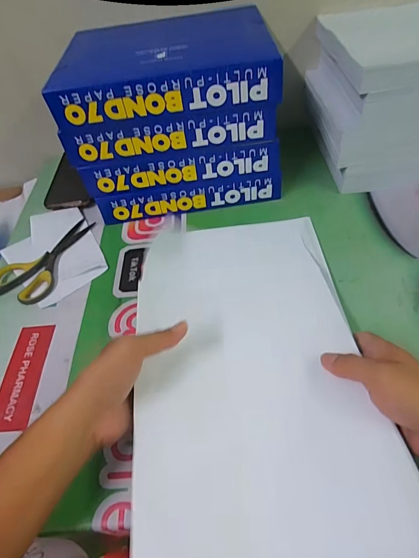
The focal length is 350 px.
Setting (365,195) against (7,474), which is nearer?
(7,474)

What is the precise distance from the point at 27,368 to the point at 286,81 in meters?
0.59

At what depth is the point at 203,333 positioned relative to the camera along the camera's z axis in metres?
0.36

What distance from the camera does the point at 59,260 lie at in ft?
1.64

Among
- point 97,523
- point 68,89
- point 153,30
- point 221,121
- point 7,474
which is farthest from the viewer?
point 153,30

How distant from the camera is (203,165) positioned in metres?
0.48

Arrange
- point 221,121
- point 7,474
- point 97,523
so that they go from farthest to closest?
point 221,121 > point 97,523 > point 7,474

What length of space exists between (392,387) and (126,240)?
0.39 m

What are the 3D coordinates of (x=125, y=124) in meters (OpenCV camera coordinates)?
(-0.105, -0.192, 0.433)

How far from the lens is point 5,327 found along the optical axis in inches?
16.95

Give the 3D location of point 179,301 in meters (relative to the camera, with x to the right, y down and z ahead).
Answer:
(-0.033, 0.024, 0.381)

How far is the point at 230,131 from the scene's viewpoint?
17.69 inches

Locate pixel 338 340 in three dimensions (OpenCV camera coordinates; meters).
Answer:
(0.124, 0.060, 0.339)

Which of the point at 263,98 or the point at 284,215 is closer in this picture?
the point at 263,98

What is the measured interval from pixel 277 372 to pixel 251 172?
0.29 metres

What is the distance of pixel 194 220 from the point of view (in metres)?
0.54

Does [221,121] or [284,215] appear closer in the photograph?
[221,121]

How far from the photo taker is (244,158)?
18.96 inches

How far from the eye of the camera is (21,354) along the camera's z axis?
40.8cm

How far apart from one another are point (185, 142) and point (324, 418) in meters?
0.36

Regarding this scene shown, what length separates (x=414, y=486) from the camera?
251 millimetres

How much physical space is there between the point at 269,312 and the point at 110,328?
19.0 cm

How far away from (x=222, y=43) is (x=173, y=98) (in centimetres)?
9.4
